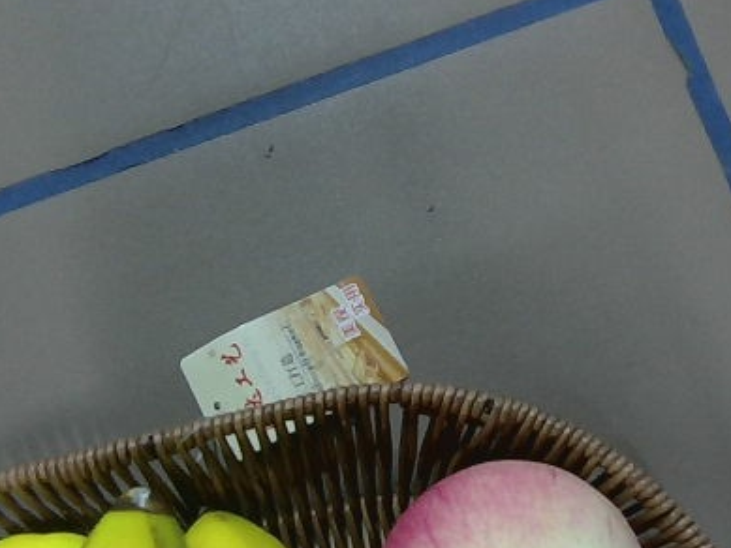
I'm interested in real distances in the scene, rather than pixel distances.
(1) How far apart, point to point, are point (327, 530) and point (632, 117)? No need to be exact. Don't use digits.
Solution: nineteen centimetres
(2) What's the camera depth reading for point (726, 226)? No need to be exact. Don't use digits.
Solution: thirty-one centimetres
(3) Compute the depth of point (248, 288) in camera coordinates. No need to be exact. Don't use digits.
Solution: thirty-three centimetres
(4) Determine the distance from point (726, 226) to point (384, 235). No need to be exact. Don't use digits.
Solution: twelve centimetres
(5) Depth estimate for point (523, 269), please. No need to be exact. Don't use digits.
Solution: thirty-two centimetres
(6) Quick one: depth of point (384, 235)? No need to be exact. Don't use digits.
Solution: thirty-two centimetres
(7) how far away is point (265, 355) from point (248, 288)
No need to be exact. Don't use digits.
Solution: three centimetres
